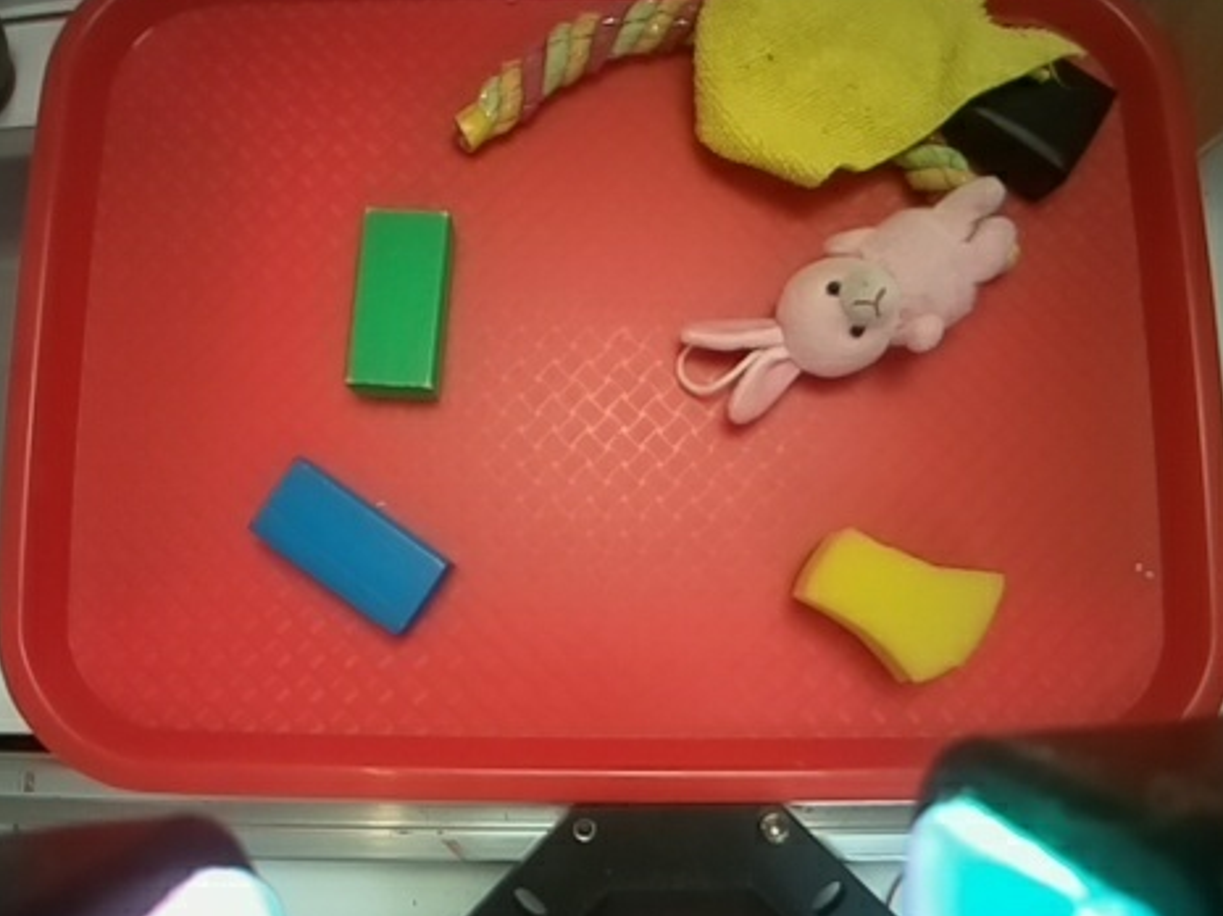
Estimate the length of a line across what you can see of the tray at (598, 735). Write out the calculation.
True size: about 40.0 cm
Opposite edges: (14, 364), (1216, 364)
Size in the image = 1216 - 14 = 1202 px
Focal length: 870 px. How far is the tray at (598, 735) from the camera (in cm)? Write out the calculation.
Depth = focal length * true size / size in the image = 870 * 40.0 / 1202 = 29.0 cm
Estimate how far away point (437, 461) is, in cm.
28.7
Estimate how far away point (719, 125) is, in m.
0.277
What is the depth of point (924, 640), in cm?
25.7
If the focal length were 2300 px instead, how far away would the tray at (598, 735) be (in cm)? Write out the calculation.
Depth = focal length * true size / size in the image = 2300 * 40.0 / 1202 = 76.5 cm
